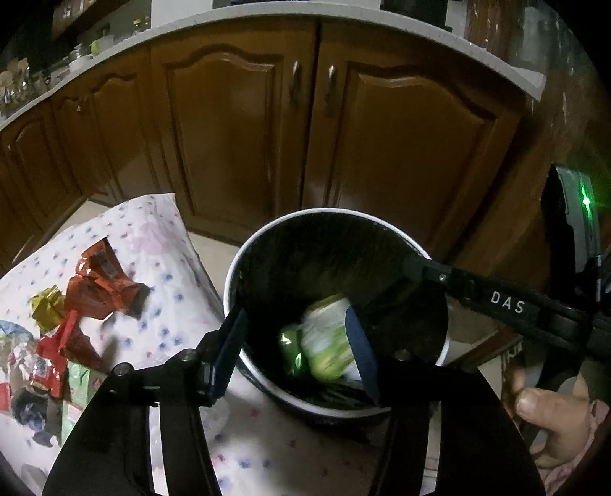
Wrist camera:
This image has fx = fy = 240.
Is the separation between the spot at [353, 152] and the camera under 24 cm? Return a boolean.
False

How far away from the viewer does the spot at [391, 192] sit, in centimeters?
50.7 cm

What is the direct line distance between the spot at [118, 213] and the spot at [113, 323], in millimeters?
172 mm

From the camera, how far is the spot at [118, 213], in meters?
0.259 m

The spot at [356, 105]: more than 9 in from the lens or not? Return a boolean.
True

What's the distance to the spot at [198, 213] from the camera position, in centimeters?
76.5 cm

